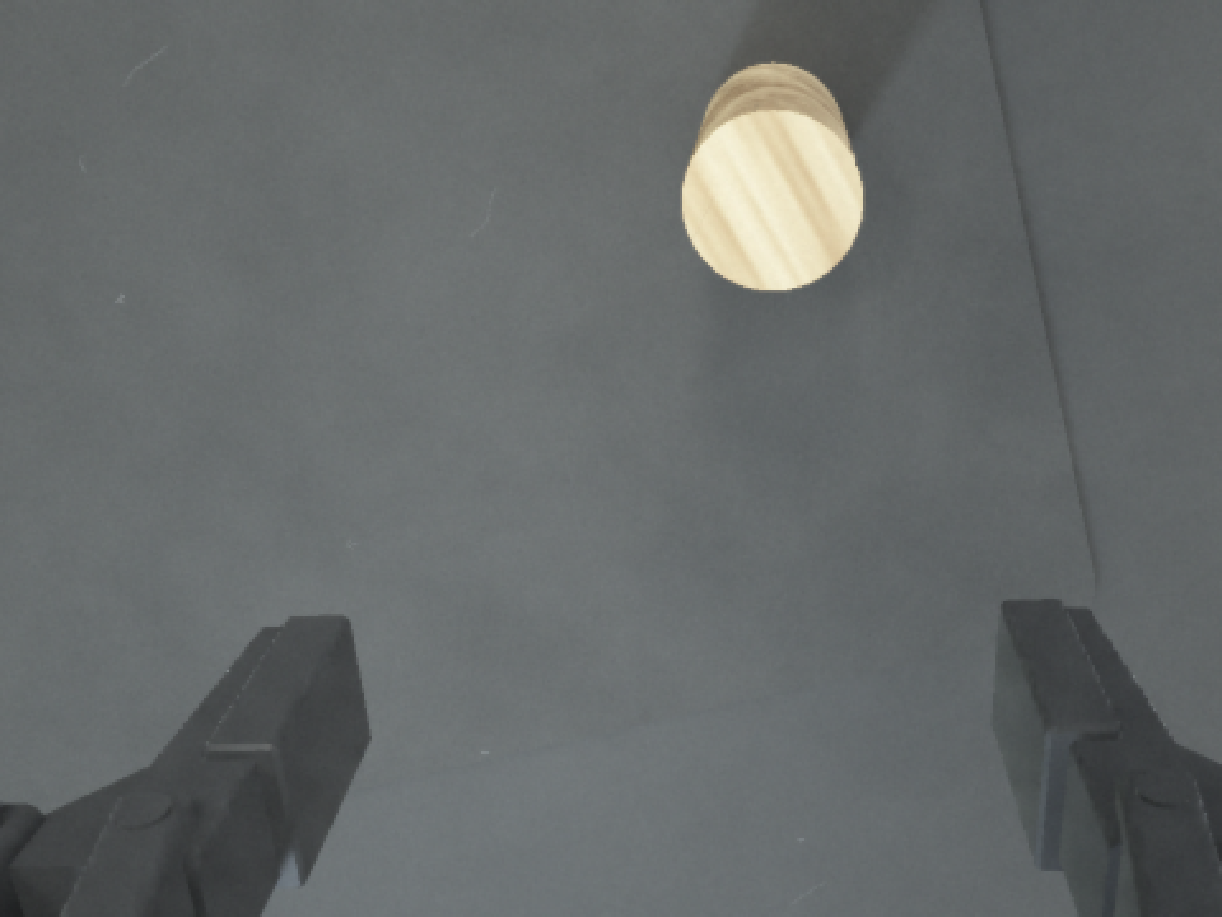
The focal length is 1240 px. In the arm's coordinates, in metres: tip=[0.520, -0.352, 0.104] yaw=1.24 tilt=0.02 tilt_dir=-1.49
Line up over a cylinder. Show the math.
Cylinder: pixel (772, 179)
Spot straight below the gripper: (723, 300)
Gap right in the picture ≈ 0.012 m
Gap up in the picture ≈ 0.040 m
Picture right, in the arm's axes = (cos(yaw), sin(yaw)) = (cos(1.24), sin(1.24)) = (0.325, 0.946)
Picture up, in the arm's axes = (-sin(yaw), cos(yaw)) = (-0.946, 0.325)
Move = gap right × picture right + gap up × picture up = 0.012 × (0.325, 0.946) + 0.040 × (-0.946, 0.325) = (-0.034, 0.024) m
Goal = tip + move = (0.520, -0.352) + (-0.034, 0.024) = (0.486, -0.328) m
Length of the move = √((-0.034)² + 0.024²) = 0.042 m
Lined up before moving (within 0.02 m)? 0.042 ≥ 0.02, so no
